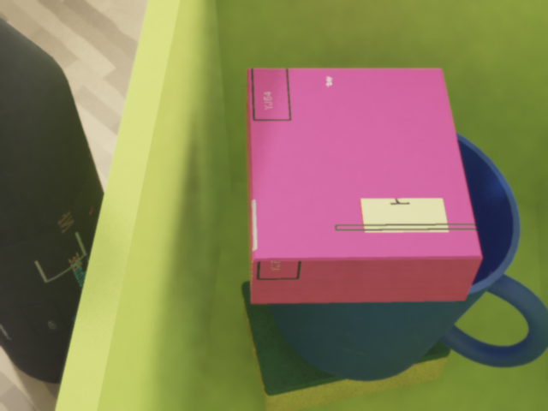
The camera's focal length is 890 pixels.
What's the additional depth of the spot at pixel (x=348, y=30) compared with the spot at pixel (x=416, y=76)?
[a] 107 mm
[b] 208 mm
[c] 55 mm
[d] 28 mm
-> [c] 55 mm
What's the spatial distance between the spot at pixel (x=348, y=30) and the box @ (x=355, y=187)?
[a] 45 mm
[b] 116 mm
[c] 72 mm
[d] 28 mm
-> [b] 116 mm
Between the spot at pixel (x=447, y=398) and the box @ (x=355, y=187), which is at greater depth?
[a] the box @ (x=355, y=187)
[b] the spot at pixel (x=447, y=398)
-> [b] the spot at pixel (x=447, y=398)
